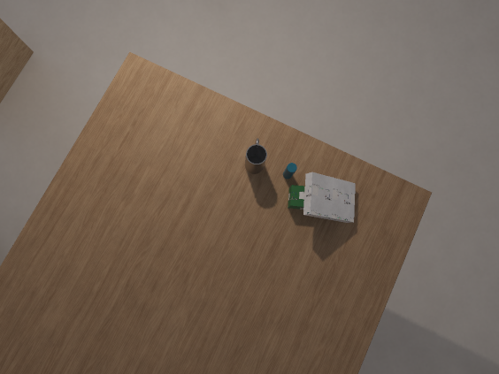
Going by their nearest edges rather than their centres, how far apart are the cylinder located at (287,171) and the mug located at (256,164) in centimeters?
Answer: 7
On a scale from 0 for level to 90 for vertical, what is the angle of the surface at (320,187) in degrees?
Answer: 27
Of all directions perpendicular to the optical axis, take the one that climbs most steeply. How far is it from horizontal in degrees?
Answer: 13
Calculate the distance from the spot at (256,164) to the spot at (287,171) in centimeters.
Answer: 11
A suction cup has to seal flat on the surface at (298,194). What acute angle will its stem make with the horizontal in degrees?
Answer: 90
